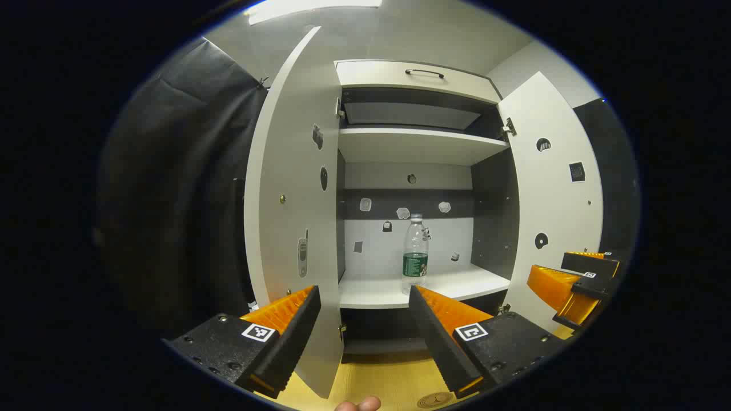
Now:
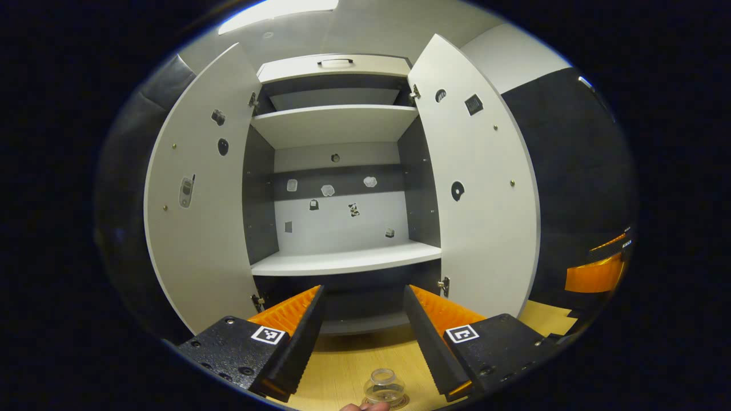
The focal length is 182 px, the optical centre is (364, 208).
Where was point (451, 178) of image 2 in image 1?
[538, 228]
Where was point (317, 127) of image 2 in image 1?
[405, 148]
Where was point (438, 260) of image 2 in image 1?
[505, 291]
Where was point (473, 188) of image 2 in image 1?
[555, 243]
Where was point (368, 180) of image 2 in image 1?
[443, 205]
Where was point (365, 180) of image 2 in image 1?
[440, 205]
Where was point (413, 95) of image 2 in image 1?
[506, 129]
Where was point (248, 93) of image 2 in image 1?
[334, 100]
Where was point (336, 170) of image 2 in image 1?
[412, 193]
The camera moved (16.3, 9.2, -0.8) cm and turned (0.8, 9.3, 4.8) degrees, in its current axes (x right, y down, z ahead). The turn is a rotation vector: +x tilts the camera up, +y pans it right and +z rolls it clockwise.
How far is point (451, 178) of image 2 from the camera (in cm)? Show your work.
Same point in image 1: (538, 228)
Lens distortion: too large to triangulate
Depth ≈ 33.7 cm
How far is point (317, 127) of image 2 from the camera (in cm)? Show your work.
Same point in image 1: (405, 148)
Lens distortion: too large to triangulate
Depth ≈ 50.0 cm
